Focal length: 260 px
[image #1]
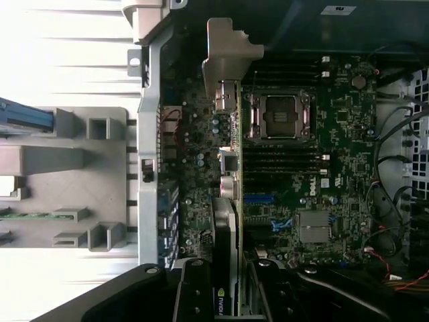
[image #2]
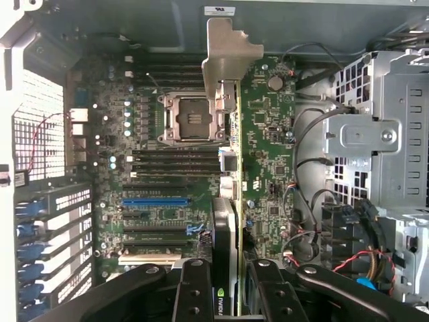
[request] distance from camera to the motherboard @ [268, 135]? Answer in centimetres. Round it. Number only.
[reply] 38
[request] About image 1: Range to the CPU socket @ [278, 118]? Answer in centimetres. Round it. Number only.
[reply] 37
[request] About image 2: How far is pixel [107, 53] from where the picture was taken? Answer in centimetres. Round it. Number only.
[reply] 36
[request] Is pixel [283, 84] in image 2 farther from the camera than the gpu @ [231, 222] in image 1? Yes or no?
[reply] yes
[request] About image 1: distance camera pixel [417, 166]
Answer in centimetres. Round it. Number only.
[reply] 38
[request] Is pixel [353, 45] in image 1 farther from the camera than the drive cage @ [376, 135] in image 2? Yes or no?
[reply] yes
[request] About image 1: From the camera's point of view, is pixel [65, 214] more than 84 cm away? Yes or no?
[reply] no
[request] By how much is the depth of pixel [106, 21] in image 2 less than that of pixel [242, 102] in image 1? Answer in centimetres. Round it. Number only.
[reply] 9
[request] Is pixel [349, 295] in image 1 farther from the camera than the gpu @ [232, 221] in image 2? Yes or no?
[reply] no
